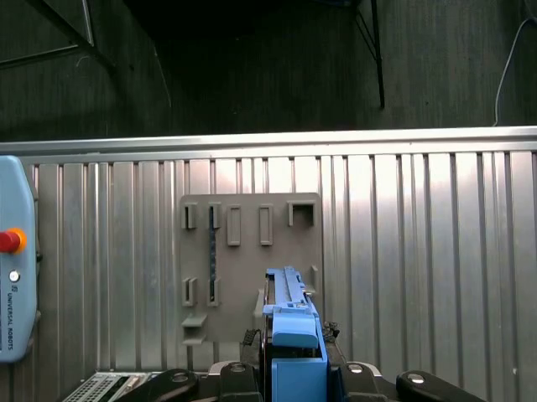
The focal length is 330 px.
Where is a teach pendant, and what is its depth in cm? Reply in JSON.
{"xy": [13, 268], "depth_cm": 46.2}
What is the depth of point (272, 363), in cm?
12.0
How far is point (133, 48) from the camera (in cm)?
135.1
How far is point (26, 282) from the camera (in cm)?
46.1
